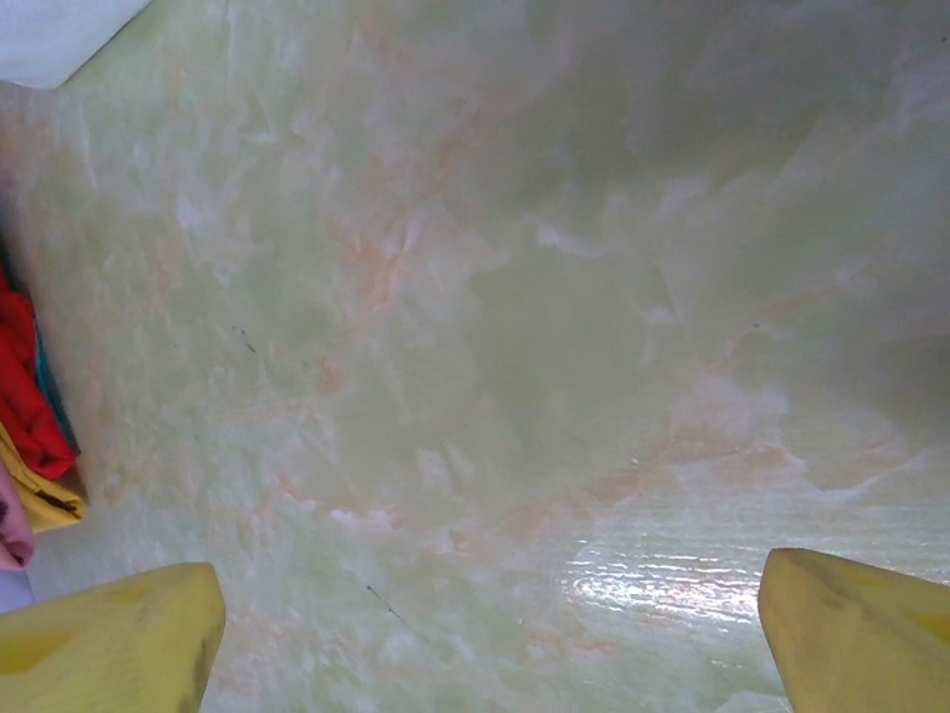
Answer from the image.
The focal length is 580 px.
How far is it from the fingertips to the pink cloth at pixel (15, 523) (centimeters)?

41.4 centimeters

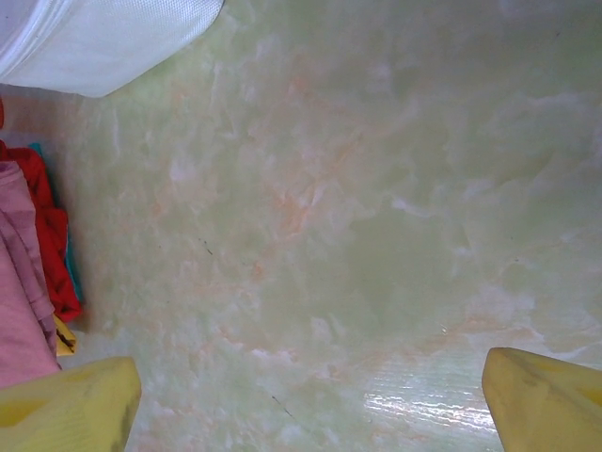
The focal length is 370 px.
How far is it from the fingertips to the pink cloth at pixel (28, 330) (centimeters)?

39.5 centimeters

